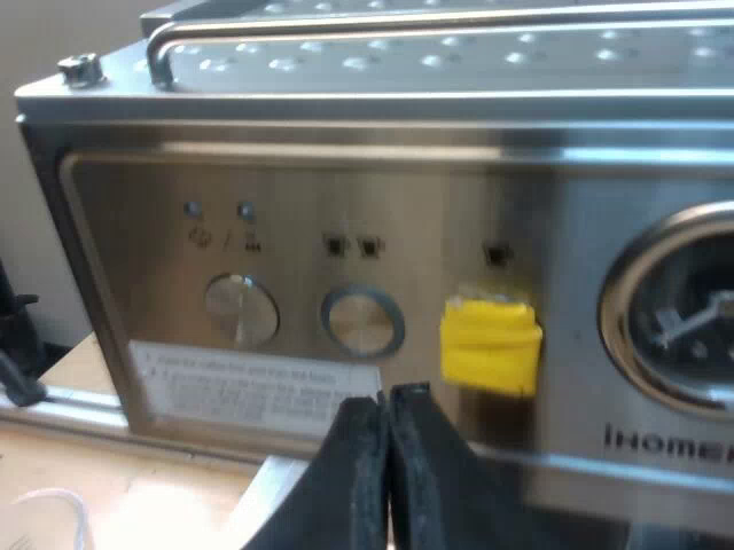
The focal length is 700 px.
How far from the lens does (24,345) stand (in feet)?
2.250

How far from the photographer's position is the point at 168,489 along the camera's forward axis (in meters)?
0.491

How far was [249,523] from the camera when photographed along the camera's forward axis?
0.400 metres

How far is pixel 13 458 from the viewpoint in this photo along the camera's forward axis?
53.3 centimetres

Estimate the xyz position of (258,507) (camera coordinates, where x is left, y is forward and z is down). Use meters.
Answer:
(0.069, 0.410, 0.128)

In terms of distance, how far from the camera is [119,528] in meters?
0.466

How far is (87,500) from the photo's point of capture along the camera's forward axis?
0.491 m

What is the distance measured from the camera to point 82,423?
537 mm

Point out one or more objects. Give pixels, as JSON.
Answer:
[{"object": "espresso machine", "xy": [343, 172]}]

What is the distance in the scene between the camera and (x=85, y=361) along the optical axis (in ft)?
2.090
